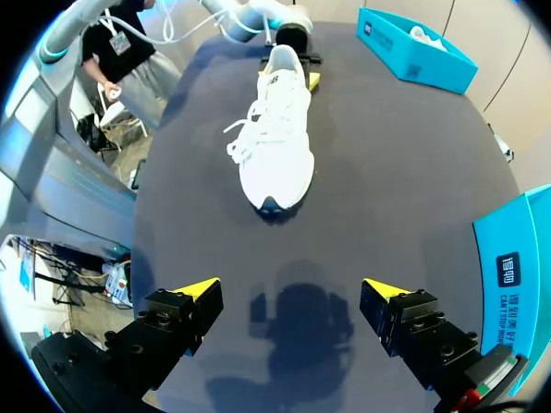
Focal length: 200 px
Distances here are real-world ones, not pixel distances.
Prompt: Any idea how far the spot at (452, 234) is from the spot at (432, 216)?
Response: 54 mm

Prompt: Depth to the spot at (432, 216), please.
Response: 239 mm

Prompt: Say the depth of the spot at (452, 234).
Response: 221 mm

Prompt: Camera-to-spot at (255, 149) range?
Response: 242 mm

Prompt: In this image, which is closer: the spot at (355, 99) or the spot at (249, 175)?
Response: the spot at (249, 175)

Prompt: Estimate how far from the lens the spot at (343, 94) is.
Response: 352 mm

